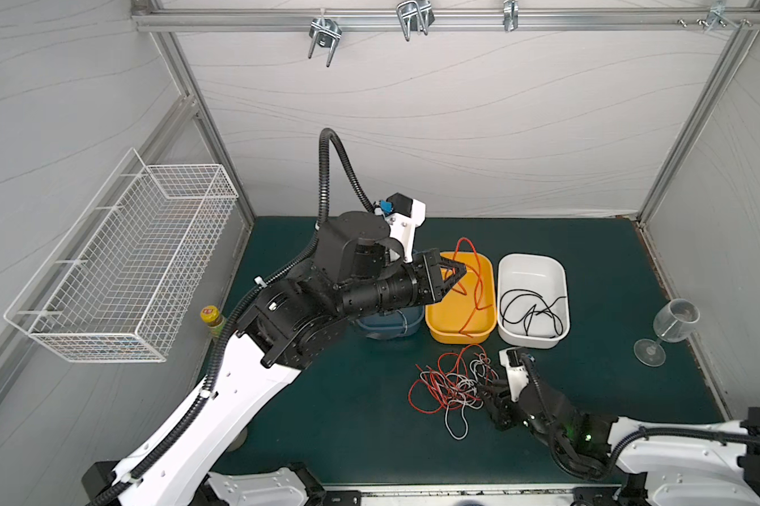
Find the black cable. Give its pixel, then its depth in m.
(552, 314), 1.023 m
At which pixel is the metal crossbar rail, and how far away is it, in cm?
(311, 20), 78.7 cm
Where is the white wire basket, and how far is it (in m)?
(114, 287), 0.685 m
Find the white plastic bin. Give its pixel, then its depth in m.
(533, 298), 1.067 m
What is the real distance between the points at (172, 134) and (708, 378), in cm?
129.3
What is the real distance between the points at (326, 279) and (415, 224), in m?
0.154
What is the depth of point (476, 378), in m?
0.911
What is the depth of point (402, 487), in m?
0.783
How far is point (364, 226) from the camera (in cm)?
43.6
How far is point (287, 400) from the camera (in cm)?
42.5
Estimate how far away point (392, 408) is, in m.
0.868
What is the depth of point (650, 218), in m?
1.250
